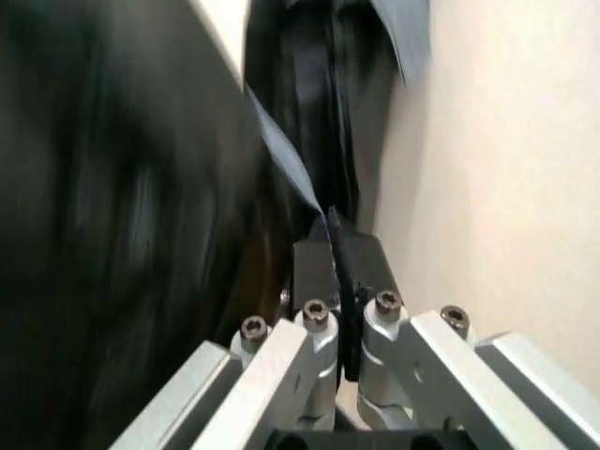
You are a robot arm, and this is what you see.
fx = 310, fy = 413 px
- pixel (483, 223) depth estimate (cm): 32.1
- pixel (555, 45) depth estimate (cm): 27.0
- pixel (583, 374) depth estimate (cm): 27.9
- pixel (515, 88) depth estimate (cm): 29.1
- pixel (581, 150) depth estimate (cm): 26.5
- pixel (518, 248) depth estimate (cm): 30.2
